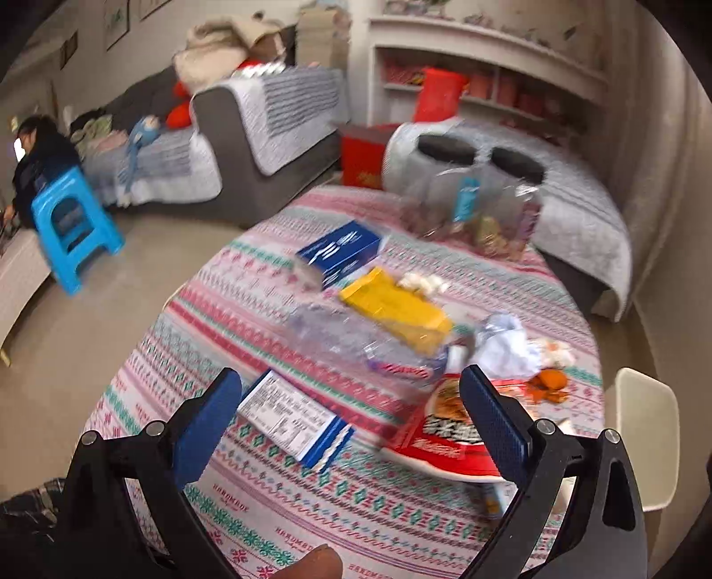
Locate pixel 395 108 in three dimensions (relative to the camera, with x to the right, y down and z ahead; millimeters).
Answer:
(221, -915, 1116)

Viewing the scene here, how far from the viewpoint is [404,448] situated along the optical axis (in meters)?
0.189

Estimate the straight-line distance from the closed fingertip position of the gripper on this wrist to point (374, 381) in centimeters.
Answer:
14.6

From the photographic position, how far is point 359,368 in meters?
0.275

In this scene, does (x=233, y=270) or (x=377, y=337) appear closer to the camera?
(x=377, y=337)

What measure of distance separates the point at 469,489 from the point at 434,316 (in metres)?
0.192

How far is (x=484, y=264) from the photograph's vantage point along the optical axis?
378 mm

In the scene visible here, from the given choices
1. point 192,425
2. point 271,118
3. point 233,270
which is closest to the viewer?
point 192,425

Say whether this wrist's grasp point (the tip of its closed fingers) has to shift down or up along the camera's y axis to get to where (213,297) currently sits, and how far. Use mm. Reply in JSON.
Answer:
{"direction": "up", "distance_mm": 31}

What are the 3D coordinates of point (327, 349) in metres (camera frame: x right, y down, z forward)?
(-0.025, 0.058, 0.290)

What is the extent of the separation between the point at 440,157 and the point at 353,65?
1.131 m

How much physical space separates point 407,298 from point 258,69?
81.1 centimetres

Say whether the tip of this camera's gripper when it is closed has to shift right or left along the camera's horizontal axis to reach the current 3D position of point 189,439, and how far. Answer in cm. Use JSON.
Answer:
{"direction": "left", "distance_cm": 4.9}

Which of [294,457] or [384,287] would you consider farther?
[384,287]

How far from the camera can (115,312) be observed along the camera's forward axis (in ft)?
2.142

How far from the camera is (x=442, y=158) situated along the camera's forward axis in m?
0.314

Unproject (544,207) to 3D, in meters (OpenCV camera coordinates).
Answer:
(0.341, -0.154, 0.378)

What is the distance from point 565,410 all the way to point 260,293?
15.99 inches

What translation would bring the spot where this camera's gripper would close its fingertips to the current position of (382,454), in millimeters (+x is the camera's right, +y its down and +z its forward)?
(28, 107, 83)

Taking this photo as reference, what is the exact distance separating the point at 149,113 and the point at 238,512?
1.333m

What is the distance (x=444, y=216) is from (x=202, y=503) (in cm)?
46.4

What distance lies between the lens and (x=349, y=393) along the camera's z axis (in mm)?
255

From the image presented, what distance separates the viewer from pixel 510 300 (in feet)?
1.087

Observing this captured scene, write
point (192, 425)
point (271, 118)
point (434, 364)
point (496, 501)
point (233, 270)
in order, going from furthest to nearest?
point (271, 118), point (233, 270), point (434, 364), point (496, 501), point (192, 425)

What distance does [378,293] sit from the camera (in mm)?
327

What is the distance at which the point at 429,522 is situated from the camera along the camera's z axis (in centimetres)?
16.5

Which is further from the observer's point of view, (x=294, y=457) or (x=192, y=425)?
(x=294, y=457)
